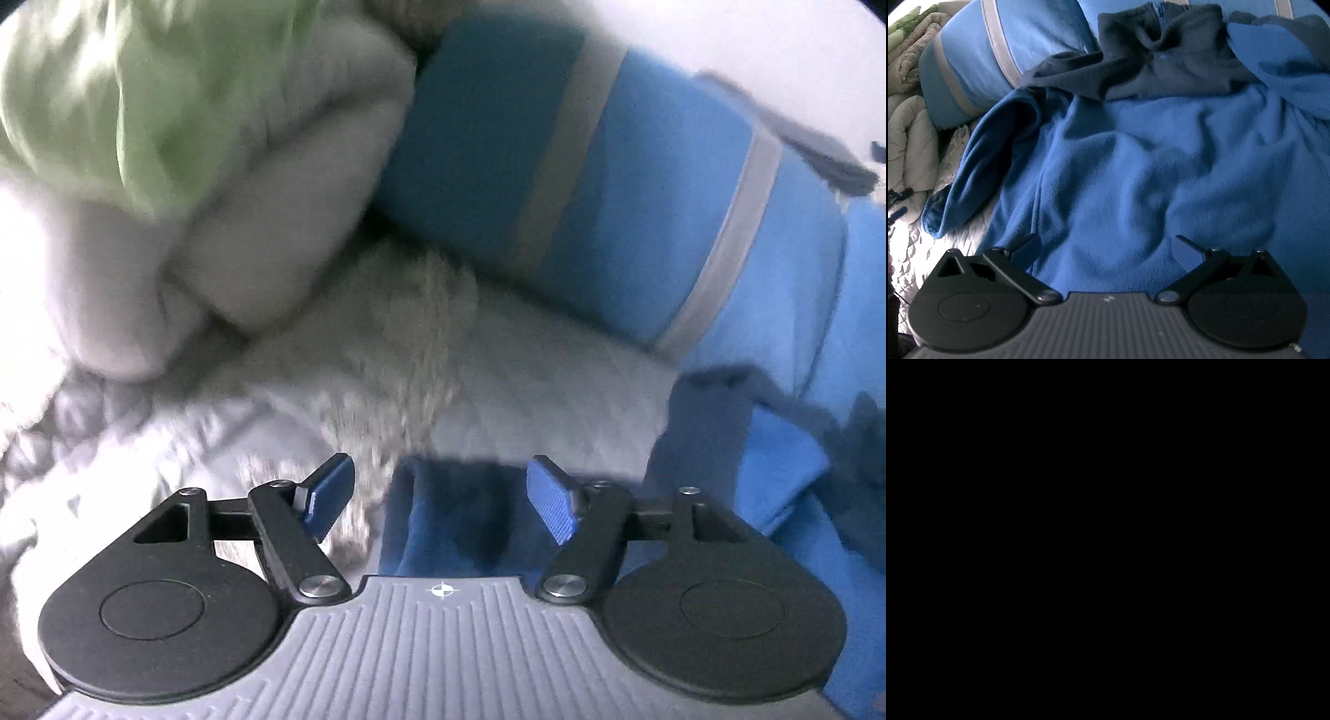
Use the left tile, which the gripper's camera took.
The estimated depth of the pale quilted bedspread at pixel [167, 422] from the camera is 0.28 m.
The estimated depth of pixel [673, 364] from the camera is 0.41 m.
The distance between the camera and pixel [124, 467] comes out to 0.24 m.
From where the picture was taken, pixel [691, 346] is about 0.38 m away.
